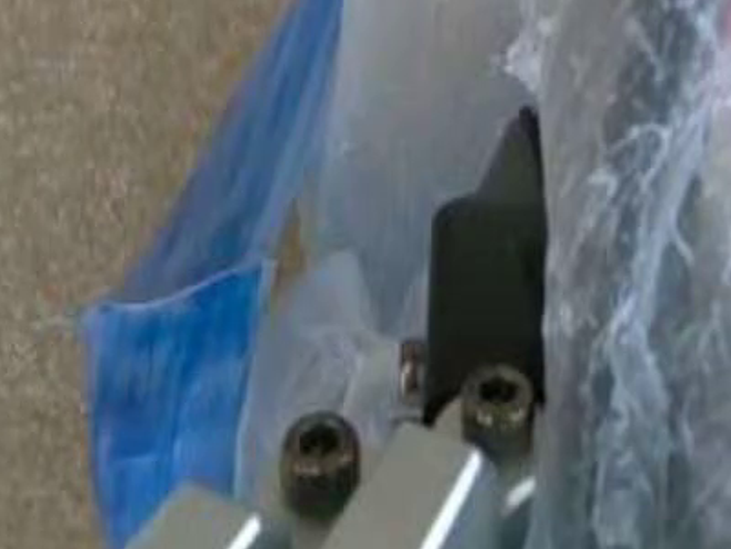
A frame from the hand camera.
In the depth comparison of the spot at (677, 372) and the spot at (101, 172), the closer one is the spot at (677, 372).
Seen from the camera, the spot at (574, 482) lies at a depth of 9.6 cm.
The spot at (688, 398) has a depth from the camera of 9.3 cm.
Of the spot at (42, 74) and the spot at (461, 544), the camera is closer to the spot at (461, 544).
